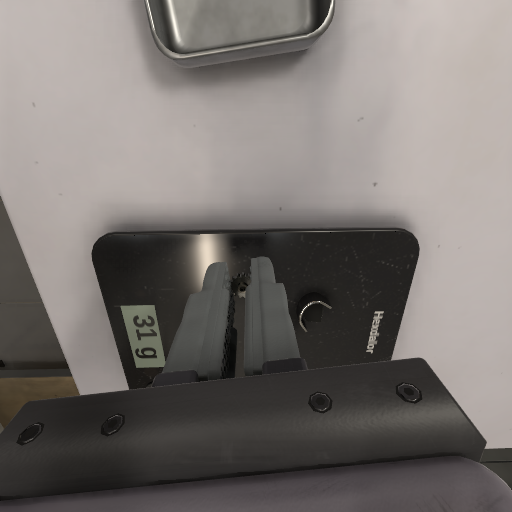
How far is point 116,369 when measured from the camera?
247 mm

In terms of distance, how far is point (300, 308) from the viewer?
7.53 inches

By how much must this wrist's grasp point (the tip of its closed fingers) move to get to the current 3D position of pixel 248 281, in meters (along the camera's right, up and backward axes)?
(0.003, 0.000, 0.003)

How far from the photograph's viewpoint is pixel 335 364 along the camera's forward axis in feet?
0.744

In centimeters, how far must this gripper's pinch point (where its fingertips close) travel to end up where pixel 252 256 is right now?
3.4

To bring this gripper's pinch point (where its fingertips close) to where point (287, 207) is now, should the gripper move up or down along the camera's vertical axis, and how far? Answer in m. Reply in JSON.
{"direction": "up", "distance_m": 0.047}

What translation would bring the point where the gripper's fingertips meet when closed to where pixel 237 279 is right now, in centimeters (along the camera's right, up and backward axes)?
(-0.3, 0.2, 0.4)

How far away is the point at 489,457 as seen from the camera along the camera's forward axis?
0.796 m

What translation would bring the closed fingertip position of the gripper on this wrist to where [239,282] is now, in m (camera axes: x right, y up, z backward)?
(-0.002, 0.000, 0.003)

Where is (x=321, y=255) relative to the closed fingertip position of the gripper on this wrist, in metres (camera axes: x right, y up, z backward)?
(0.051, 0.015, -0.032)

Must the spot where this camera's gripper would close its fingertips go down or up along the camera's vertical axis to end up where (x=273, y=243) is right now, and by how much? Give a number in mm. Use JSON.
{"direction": "up", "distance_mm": 22}

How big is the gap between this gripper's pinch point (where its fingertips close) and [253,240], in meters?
0.036

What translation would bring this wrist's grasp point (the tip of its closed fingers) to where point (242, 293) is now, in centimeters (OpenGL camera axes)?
(0.0, -0.6, 0.0)

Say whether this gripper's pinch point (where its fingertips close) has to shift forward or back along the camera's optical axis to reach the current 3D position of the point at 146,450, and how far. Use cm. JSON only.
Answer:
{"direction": "back", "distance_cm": 10.1}

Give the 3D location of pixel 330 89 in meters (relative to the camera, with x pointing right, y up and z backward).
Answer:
(0.043, 0.096, -0.160)

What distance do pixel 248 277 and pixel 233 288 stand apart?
11 mm

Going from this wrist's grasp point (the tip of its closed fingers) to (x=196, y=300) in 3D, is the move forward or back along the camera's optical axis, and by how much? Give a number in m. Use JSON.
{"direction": "back", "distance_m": 0.039}

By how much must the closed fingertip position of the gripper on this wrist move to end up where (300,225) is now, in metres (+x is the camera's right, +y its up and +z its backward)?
(0.039, 0.036, -0.042)

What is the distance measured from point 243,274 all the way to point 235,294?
1.3 cm
